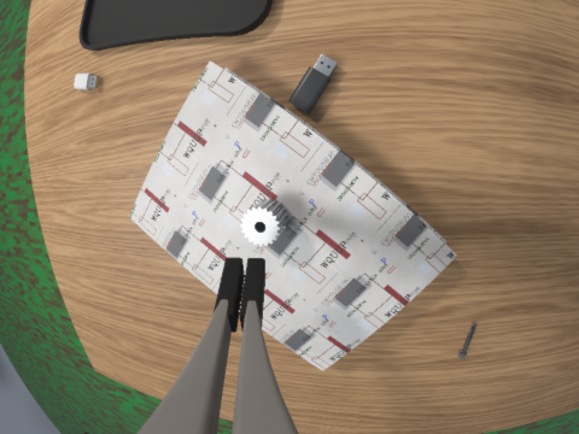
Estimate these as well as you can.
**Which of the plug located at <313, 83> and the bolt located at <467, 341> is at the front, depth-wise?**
the plug

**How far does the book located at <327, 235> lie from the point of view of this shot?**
approx. 7.2 inches

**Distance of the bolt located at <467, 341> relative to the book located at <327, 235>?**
approx. 6.4 inches

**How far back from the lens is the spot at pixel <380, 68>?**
approx. 6.7 inches

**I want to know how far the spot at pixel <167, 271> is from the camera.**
approx. 10.0 inches

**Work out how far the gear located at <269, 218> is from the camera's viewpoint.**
approx. 6.4 inches

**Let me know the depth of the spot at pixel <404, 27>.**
approx. 6.2 inches

